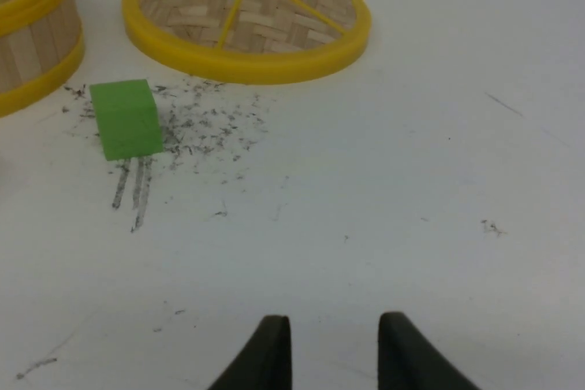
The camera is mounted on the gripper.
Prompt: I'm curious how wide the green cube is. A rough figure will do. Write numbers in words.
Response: Thirty-four millimetres

